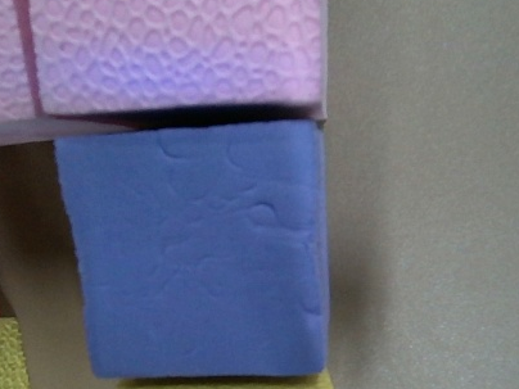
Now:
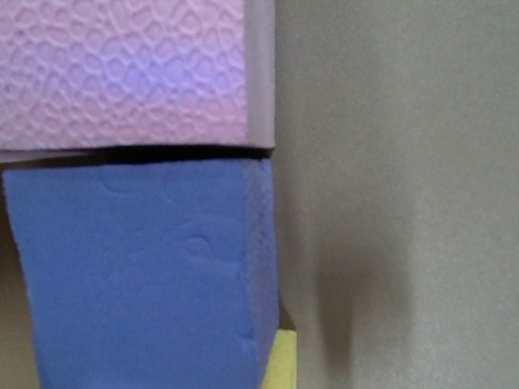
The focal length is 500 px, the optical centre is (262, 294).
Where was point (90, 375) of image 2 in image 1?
[144, 355]
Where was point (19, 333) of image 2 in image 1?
[58, 318]
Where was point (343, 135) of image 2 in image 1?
[400, 105]
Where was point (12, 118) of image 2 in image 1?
[67, 79]
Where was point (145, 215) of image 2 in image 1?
[207, 181]
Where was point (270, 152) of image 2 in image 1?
[322, 125]
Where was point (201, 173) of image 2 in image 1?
[267, 136]
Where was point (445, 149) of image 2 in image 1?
[509, 118]
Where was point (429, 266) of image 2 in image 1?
[490, 244]
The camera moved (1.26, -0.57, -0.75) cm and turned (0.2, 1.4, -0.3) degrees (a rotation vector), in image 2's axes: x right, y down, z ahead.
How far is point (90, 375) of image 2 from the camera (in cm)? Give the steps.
Match in image 1: (144, 355)
Lens distortion: small
With the camera's turn undone = (144, 355) rotated by (-0.2, -1.4, 0.3) degrees = (131, 356)
Parallax in x = 131 − 90 = 41 px
Pixels from centre = 131 − 262 = -131 px
Depth = (focal length × move right − pixels from centre × move ahead) ÷ parallax = (500 × 1.26 − (-131) × (-0.75)) ÷ 41 = (630 − 98.25) ÷ 41 = 531.75 ÷ 41 = 13.0 cm
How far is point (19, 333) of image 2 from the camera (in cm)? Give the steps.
Match in image 1: (58, 318)
Lens distortion: small
With the camera's turn undone = (58, 318) rotated by (-0.2, -1.4, 0.3) degrees = (43, 319)
Parallax in x = 43 − 19 = 24 px
Pixels from centre = 43 − 262 = -219 px
Depth = (focal length × move right − pixels from centre × move ahead) ÷ parallax = (500 × 1.26 − (-219) × (-0.75)) ÷ 24 = (630 − 164.25) ÷ 24 = 465.75 ÷ 24 = 19.4 cm
